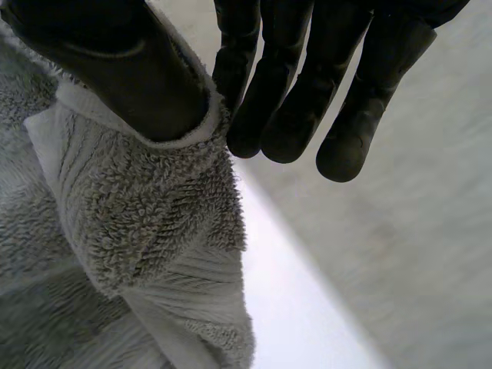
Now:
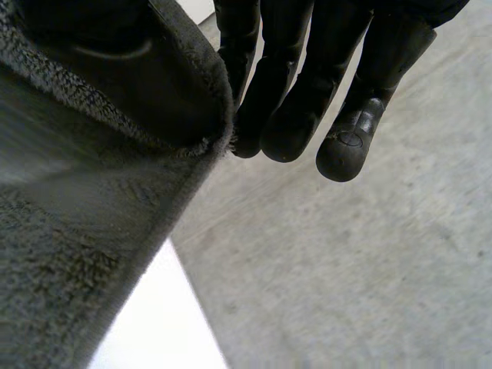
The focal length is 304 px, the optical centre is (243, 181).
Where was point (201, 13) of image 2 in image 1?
out of view
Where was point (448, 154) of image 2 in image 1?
out of view
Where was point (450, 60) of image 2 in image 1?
out of view
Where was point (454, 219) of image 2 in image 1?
out of view
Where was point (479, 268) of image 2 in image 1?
out of view
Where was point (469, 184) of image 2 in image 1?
out of view
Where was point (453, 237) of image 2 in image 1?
out of view
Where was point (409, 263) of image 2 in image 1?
out of view
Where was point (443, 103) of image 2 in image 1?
out of view
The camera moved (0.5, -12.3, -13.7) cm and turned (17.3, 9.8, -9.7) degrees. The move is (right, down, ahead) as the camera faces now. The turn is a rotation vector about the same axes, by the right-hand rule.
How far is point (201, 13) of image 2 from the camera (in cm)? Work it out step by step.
Same point in image 1: out of view, so can't triangulate
Depth ≈ 94.4 cm
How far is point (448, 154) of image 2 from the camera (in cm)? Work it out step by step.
Same point in image 1: out of view, so can't triangulate
Depth ≈ 65.1 cm
